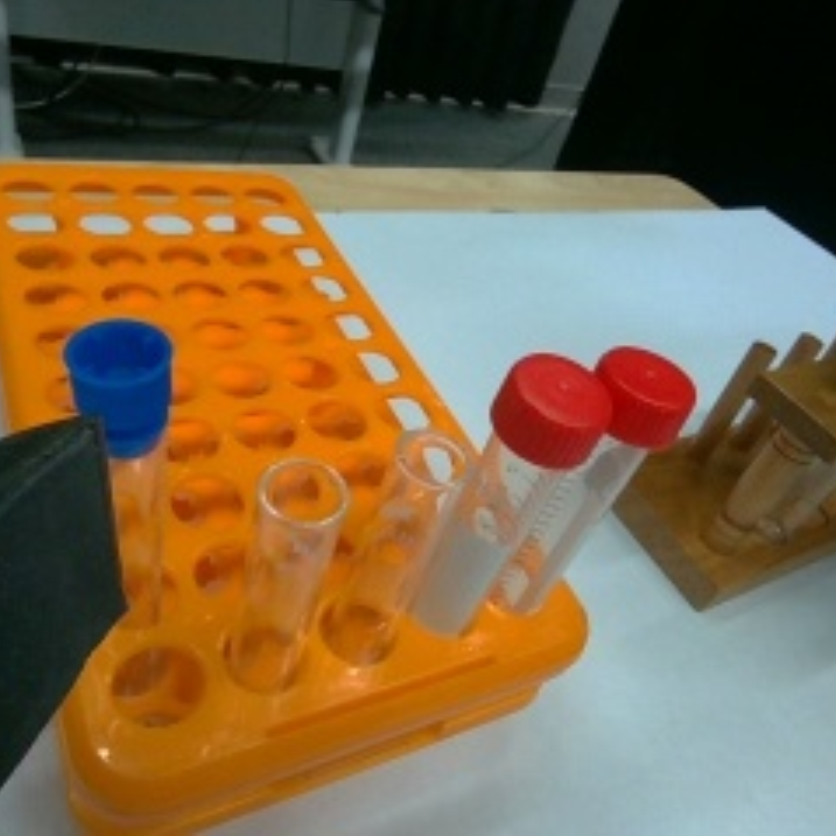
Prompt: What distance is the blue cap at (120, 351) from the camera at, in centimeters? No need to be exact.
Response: Approximately 12 centimeters.

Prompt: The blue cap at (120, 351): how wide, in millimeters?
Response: Approximately 14 millimeters.

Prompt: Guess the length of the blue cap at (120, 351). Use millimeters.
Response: Approximately 22 millimeters.

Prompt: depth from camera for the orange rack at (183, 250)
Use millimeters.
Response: Approximately 275 millimeters.

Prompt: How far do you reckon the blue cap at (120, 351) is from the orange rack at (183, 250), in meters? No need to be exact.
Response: Approximately 0.16 meters.

